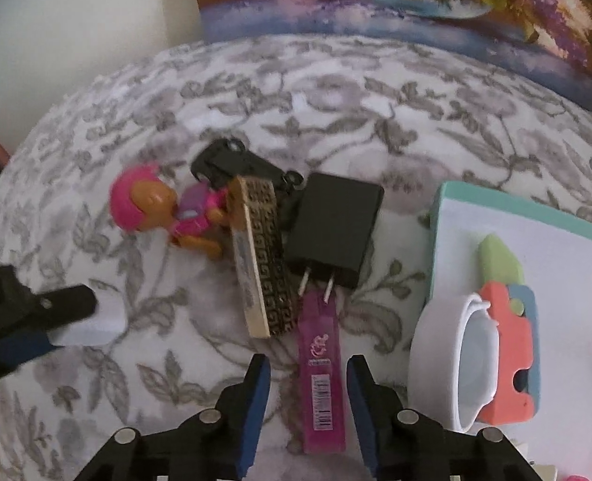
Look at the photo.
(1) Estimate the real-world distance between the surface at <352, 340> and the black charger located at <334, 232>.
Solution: 54mm.
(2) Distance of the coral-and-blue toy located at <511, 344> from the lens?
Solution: 99mm.
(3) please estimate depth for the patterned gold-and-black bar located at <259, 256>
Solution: 131mm.
